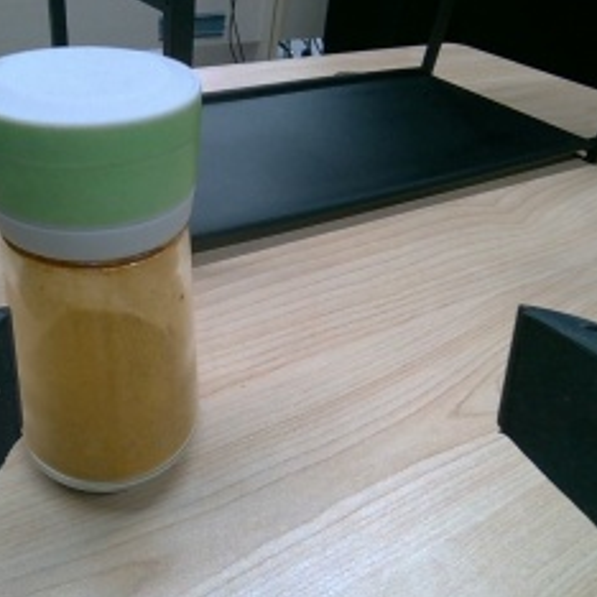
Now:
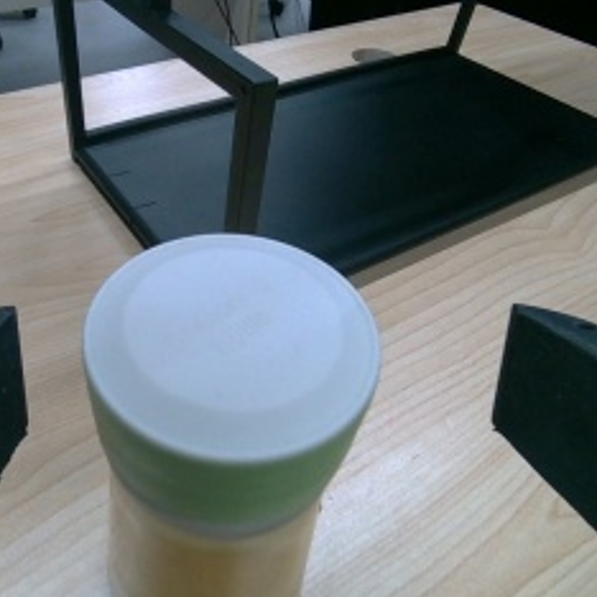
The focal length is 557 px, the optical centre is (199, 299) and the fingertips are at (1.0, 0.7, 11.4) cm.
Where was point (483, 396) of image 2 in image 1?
[405, 323]
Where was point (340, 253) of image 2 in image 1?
[292, 207]
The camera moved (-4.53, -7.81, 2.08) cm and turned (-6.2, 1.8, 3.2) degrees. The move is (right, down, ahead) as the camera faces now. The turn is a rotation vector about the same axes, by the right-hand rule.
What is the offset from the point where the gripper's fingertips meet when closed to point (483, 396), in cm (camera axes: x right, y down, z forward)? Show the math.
Same point in image 1: (405, 323)
Lens distortion: small
Without the rotation = (405, 323) rotated by (6.2, -1.8, -3.2) degrees = (385, 252)
Disparity in y = 252 − 396 = -144 px
Pixels from centre = 252 − 299 = -47 px
Depth = (focal length × move down − pixels from centre × move ahead) ÷ disparity = (557 × (-7.81) − (-47) × 2.08) ÷ (-144) = (-4350.17 − (-97.76)) ÷ (-144) = -4252.41 ÷ (-144) = 29.5 cm
Right of the camera ≈ 15.2 cm
Down from the camera ≈ 5.2 cm
From the fingertips = (right, down, depth) − fingertips = (15.2, 5.2, 29.5) − (1.0, 0.7, 11.4) = (14.2, 4.5, 18.1) cm
Between the fingers? no
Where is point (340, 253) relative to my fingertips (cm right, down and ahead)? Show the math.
Same point in image 1: (292, 207)
Lens distortion: small
Without the rotation = (292, 207) rotated by (6.2, -1.8, -3.2) degrees = (269, 140)
Disparity in y = 140 − 253 = -113 px
Pixels from centre = 140 − 299 = -159 px
Depth = (focal length × move down − pixels from centre × move ahead) ÷ disparity = (557 × (-7.81) − (-159) × 2.08) ÷ (-113) = (-4350.17 − (-330.72)) ÷ (-113) = -4019.45 ÷ (-113) = 35.6 cm
Right of the camera = (x − centre x) × depth ÷ focal length = (340 − 199) × 35.6 ÷ 557 = 9.0 cm
Down from the camera = (y − centre y) × depth ÷ focal length = (253 − 299) × 35.6 ÷ 557 = -2.9 cm
From the fingertips = (right, down, depth) − fingertips = (9.0, -2.9, 35.6) − (1.0, 0.7, 11.4) = (8.0, -3.6, 24.2) cm
Between the fingers? no
